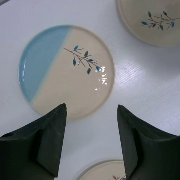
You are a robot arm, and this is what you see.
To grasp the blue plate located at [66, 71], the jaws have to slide left.
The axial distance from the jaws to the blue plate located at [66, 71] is 155 millimetres.
